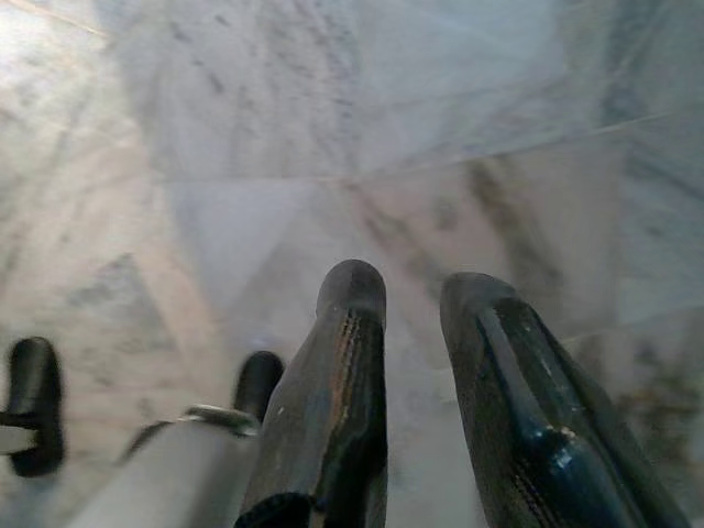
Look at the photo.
Prompt: Give the depth of point (x=372, y=235) relative to the camera.
Response: 69.9cm

Prompt: How much distance separates the camera from point (x=382, y=229)?
Response: 70.1cm

Prompt: How far does the camera sit from point (x=393, y=119)?
Response: 71.3cm

